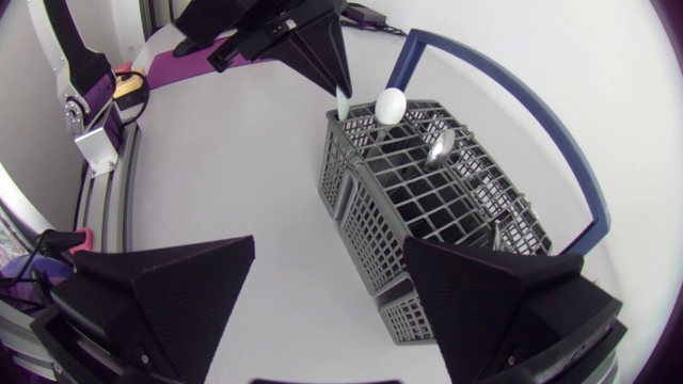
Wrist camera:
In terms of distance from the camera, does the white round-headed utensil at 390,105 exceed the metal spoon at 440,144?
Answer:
Yes
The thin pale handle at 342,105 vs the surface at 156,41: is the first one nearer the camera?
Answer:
Yes
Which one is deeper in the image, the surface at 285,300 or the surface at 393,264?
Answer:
surface at 285,300
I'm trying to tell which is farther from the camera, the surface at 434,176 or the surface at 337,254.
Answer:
surface at 337,254
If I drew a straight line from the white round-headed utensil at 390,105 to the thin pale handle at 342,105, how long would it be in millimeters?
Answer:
43
